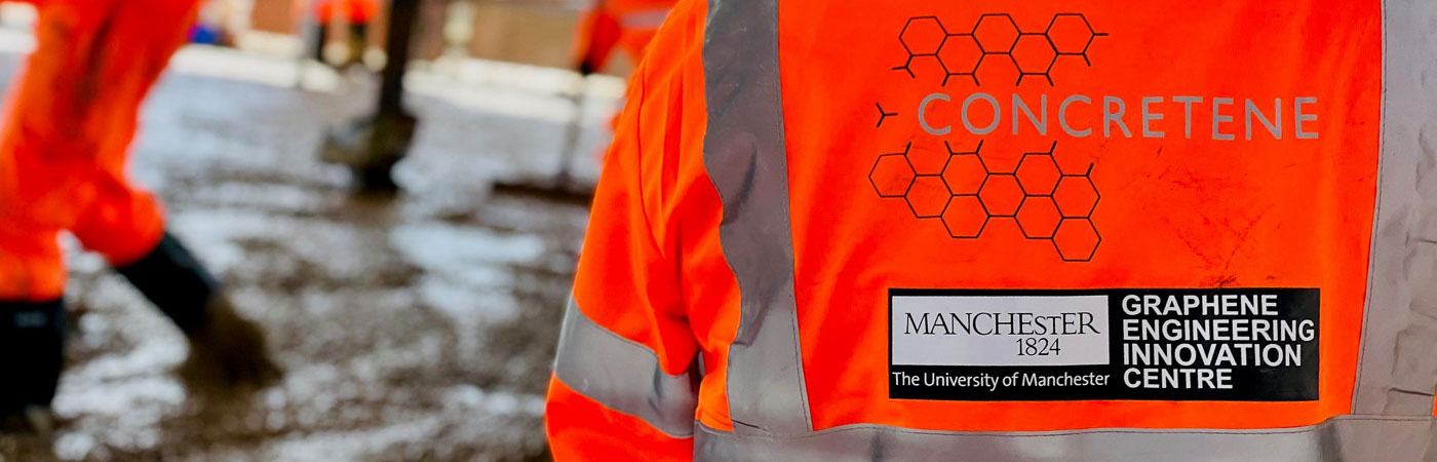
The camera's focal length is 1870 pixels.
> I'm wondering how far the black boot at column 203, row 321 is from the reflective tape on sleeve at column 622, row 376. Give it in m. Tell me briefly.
Estimated: 1.81 metres.
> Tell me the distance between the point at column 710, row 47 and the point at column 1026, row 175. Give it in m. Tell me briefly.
roughly 0.29 metres
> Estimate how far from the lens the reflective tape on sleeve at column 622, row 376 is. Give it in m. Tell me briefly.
Roughly 1.73 metres.
